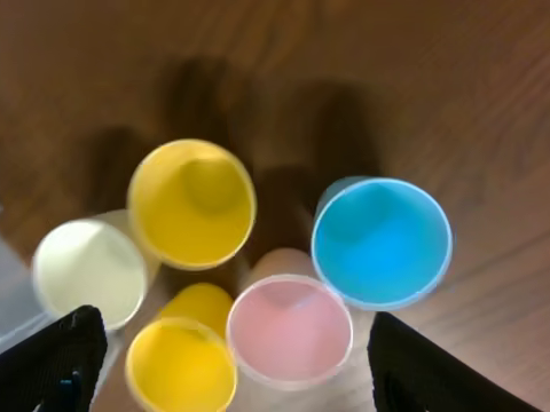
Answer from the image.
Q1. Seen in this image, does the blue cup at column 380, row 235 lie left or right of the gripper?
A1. right

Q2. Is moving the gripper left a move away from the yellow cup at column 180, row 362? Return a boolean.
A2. False

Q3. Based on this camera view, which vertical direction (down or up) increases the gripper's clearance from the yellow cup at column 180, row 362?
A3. up

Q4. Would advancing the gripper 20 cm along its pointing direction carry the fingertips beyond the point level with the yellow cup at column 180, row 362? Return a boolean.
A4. True

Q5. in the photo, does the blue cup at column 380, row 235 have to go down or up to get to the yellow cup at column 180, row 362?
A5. down

